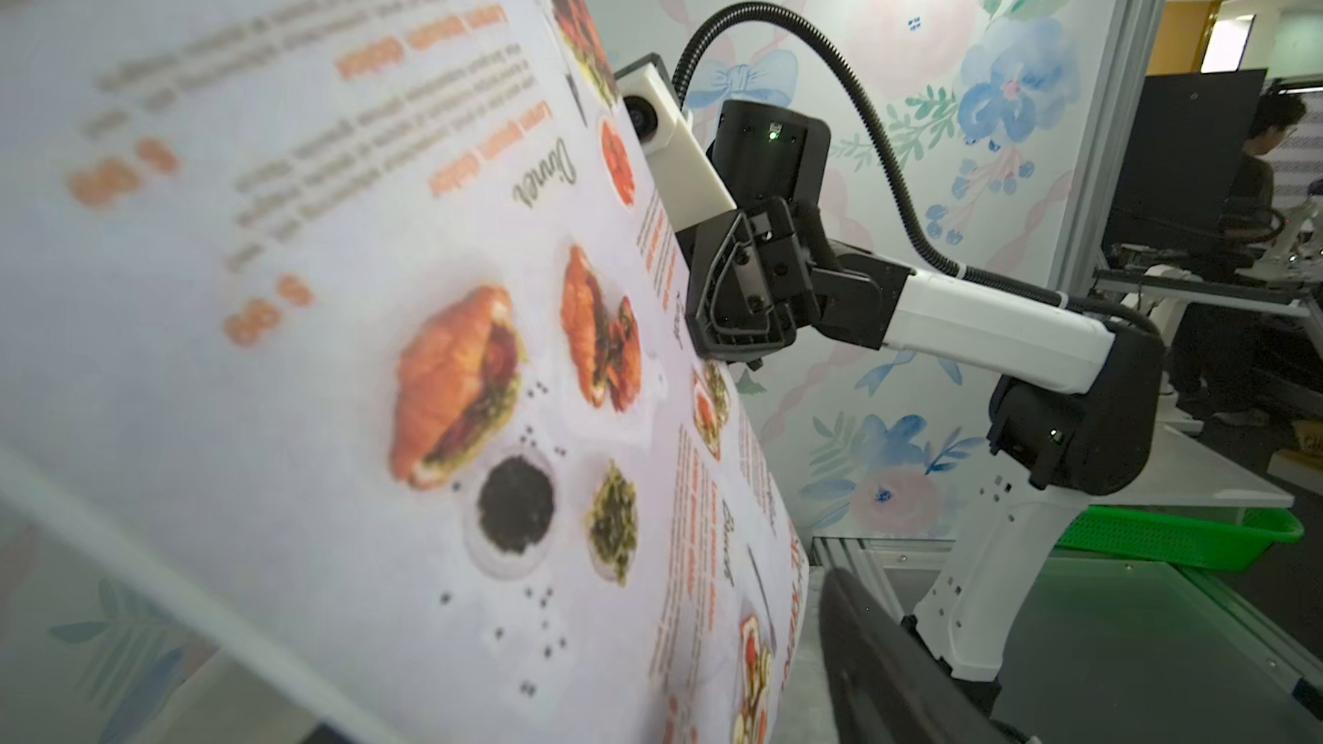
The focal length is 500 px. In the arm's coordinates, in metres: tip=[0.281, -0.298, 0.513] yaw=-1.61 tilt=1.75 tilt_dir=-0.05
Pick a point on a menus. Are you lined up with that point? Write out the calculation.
Menus: pixel (454, 263)
Where the gripper would land if lowered straight down: (656, 701)
Offset right in the image ≈ -0.028 m
Offset up in the image ≈ -0.010 m (measured in the arm's xy plane; from this camera angle, the point appears above the landing spot)
Image right, in the arm's axes = (cos(yaw), sin(yaw)) = (cos(-1.61), sin(-1.61)) = (-0.039, -0.999)
Image up, in the arm's axes = (-sin(yaw), cos(yaw)) = (0.999, -0.039)
Move = offset right × image right + offset up × image up = -0.028 × (-0.039, -0.999) + (-0.010) × (0.999, -0.039) = (-0.009, 0.028) m
Target = tip + move = (0.281, -0.298) + (-0.009, 0.028) = (0.272, -0.270) m
Distance to move = √((-0.009)² + 0.028²) = 0.029 m
Lined up (within 0.02 m)? 0.029 ≥ 0.02, so no
